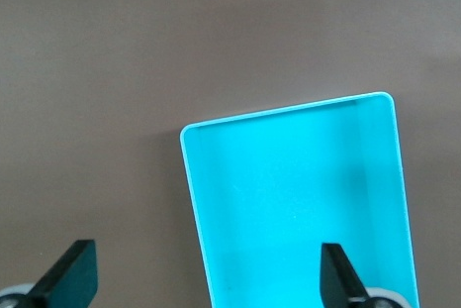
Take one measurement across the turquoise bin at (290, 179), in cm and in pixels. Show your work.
Actual size ≈ 27.1 cm
Edges: (201, 243), (406, 208)
Size in the image = √((406 − 201)² + (243 − 208)²) = 208 px
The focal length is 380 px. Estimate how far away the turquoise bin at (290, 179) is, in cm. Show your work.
Depth = focal length × actual size / size in the image = 380 × 27.1 / 208 = 49.5 cm
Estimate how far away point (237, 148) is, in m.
0.523
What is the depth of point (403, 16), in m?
0.515
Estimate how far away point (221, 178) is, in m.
0.526
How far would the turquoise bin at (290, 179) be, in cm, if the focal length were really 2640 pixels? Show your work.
Depth = focal length × actual size / size in the image = 2640 × 27.1 / 208 = 344.0 cm
